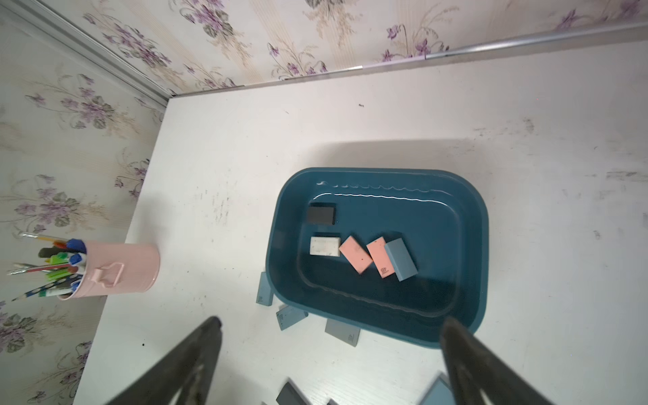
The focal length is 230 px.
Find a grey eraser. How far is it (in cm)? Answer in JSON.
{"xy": [347, 332], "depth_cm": 29.4}
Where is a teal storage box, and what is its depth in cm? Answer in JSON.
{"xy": [426, 207], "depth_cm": 29.4}
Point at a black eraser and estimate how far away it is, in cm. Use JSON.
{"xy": [320, 215], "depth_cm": 34.2}
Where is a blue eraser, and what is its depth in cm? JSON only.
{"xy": [406, 270], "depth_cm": 27.6}
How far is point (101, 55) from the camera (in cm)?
49.5
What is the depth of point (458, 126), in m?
0.309
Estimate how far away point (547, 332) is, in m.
0.230
